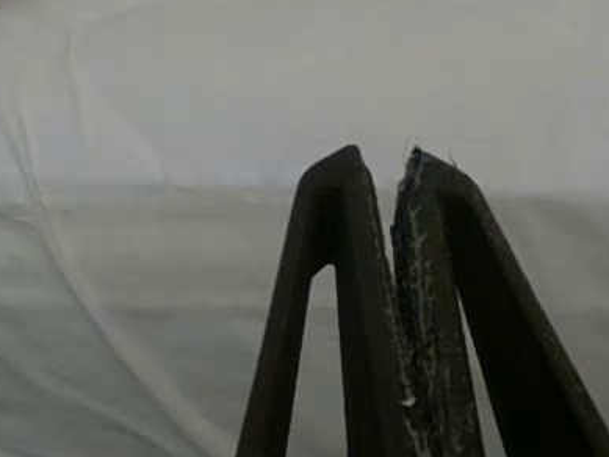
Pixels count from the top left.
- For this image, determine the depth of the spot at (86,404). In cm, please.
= 49.5
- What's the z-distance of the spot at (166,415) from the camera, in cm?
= 49.4
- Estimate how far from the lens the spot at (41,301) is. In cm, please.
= 47.2
